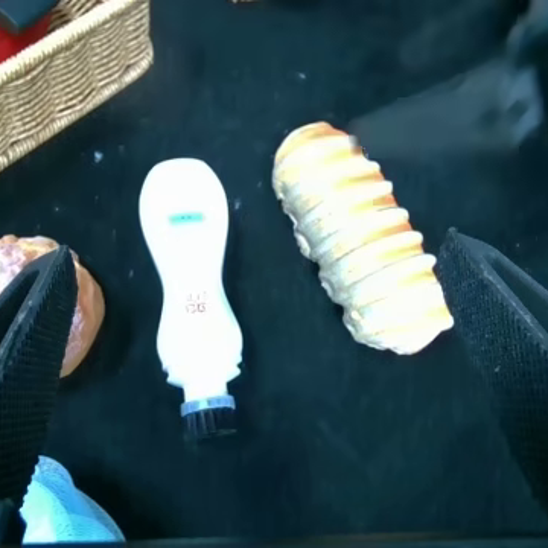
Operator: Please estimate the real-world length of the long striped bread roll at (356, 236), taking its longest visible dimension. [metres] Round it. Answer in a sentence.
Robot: It comes to about 0.14 m.
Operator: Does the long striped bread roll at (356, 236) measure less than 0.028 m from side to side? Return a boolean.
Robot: False
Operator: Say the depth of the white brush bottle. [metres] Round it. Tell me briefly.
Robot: 0.26 m or so.
